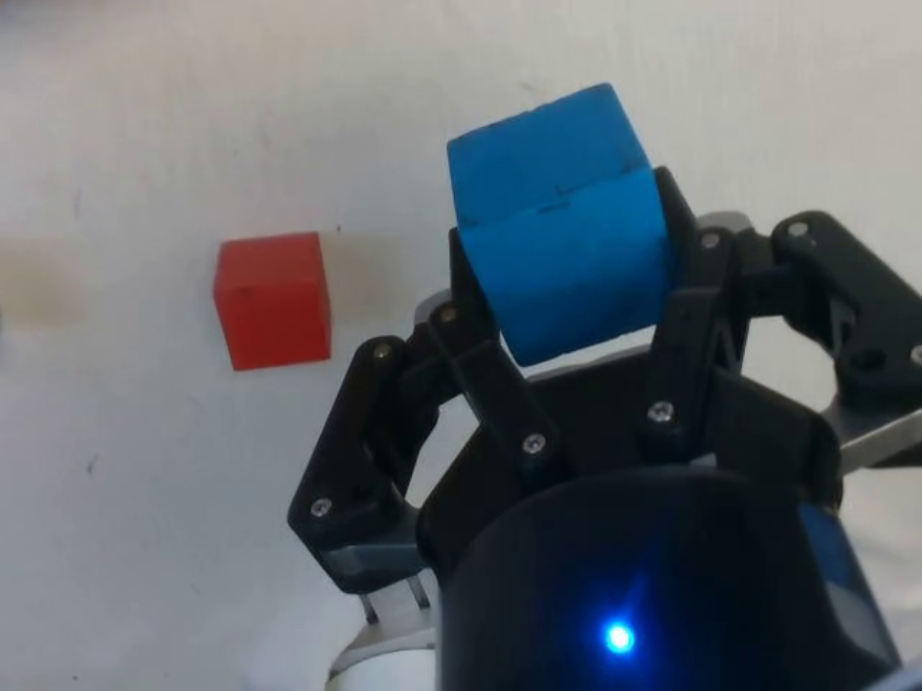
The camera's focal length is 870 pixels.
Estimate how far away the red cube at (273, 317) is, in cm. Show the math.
Physical size: about 6.6 cm
Opposite edges: (263, 238), (280, 365)
Apparent size = sqrt((280 - 263)^2 + (365 - 238)^2) = 128 px
Depth = focal length * physical size / apparent size = 870 * 6.6 / 128 = 44.9 cm
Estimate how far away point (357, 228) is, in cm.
45.6
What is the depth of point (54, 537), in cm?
55.8
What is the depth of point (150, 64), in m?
0.396
